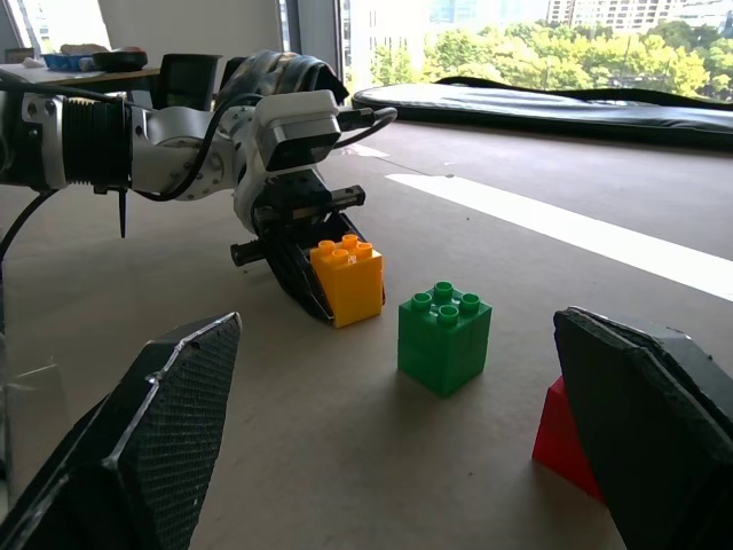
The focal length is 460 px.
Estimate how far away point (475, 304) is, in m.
0.20
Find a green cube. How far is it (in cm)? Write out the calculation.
Location: (443, 321)
Opposite edges: (435, 393), (448, 283)
Size in pixels = sqrt((448 - 435)^2 + (393 - 283)^2) = 111 px
Physical size ≈ 5.1 cm
Depth = focal length * physical size / size in pixels = 460 * 5.1 / 111 = 21.1 cm
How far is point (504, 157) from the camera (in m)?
0.55
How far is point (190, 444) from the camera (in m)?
0.07
